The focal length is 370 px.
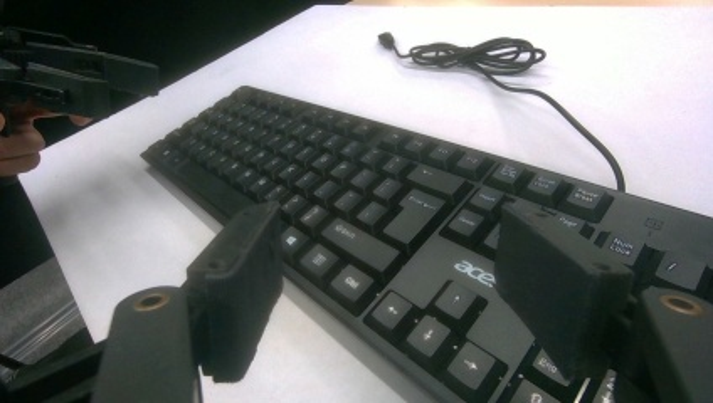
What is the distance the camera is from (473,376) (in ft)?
0.425

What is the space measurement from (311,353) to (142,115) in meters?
0.421

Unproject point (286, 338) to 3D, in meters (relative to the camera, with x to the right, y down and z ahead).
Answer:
(-0.034, 0.068, 0.181)

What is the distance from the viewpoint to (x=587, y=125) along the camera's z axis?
240 mm

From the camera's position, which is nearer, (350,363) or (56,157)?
(350,363)

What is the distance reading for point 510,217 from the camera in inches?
3.24

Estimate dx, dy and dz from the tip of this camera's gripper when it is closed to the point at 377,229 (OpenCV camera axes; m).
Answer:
(0.003, 0.008, 0.080)

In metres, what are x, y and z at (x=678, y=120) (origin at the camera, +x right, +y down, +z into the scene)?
(0.197, -0.050, 0.221)

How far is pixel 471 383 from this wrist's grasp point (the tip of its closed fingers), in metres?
0.068

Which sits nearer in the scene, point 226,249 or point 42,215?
point 226,249

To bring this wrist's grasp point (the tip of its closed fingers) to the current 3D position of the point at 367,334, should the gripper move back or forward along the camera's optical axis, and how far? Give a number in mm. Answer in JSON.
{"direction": "forward", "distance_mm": 43}

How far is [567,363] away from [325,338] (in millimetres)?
126

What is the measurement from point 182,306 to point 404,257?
12.6 centimetres

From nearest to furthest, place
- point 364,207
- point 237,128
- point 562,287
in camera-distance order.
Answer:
point 562,287 < point 364,207 < point 237,128

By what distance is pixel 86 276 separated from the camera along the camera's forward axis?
253mm

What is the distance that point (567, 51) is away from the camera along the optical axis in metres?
0.315

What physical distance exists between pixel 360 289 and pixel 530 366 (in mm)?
73

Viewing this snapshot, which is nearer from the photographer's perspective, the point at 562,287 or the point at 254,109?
the point at 562,287

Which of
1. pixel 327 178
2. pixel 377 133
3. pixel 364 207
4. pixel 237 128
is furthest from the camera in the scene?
pixel 237 128

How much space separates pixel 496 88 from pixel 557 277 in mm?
268

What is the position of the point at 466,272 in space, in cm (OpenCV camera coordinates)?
(4.9, 3.2, 16.3)

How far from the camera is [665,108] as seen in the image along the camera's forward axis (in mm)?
232

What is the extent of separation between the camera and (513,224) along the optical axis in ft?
0.265

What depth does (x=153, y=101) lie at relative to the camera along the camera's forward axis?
1.577ft

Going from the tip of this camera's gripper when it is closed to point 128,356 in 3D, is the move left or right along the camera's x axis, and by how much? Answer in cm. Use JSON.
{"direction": "left", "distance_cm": 4.2}

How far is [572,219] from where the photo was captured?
0.537 ft

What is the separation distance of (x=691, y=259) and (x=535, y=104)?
16.1 centimetres
